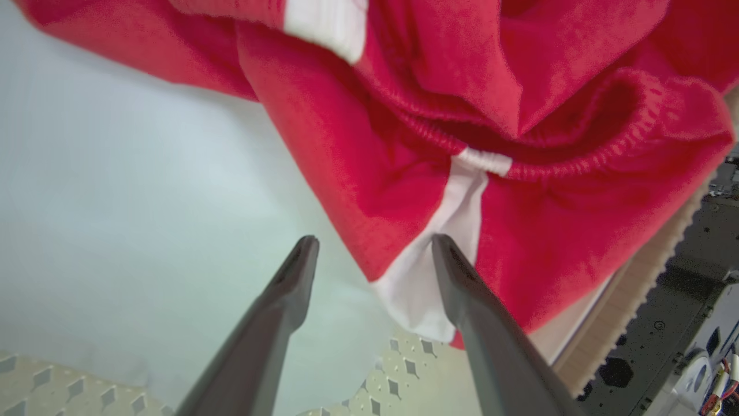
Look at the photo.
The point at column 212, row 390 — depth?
about 2.2 in
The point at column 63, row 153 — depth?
about 4.3 in
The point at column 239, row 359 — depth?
about 2.4 in
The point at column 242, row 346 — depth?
about 2.5 in
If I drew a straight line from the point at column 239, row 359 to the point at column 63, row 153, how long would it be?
about 4.9 in
